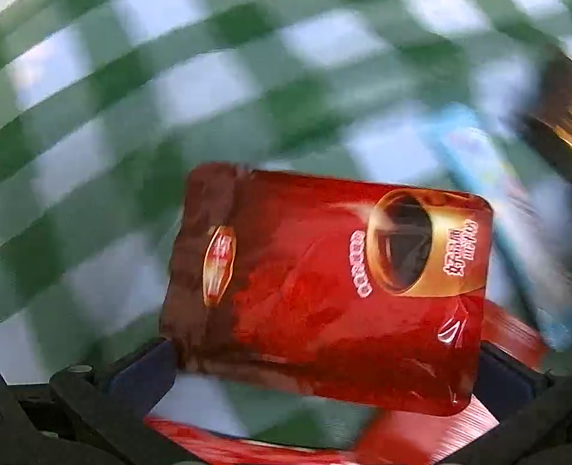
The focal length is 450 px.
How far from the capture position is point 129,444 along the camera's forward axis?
0.218 ft

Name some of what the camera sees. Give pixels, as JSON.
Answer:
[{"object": "red coffee packet", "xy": [328, 278]}, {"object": "blue stick", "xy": [503, 218]}]

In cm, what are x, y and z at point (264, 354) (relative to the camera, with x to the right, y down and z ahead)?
(-0.7, 3.6, 12.9)

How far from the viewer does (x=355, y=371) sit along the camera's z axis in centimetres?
12.4

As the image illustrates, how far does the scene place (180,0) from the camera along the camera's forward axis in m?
0.175

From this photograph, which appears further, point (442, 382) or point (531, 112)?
point (531, 112)

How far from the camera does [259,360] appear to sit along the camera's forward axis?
129 millimetres

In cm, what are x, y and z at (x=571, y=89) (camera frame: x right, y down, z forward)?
(12.2, -6.3, 15.7)

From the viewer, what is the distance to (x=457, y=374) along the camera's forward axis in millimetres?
119

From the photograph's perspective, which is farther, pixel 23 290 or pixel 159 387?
pixel 23 290

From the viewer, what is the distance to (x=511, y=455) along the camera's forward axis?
0.194 feet

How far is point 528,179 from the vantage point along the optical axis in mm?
162

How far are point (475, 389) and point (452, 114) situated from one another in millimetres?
106

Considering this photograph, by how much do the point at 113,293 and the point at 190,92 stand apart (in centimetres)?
8.1

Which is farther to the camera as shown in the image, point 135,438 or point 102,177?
point 102,177

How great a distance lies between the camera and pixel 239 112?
164 millimetres

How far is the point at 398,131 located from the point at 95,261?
0.124 meters

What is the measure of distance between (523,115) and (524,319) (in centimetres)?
8.6
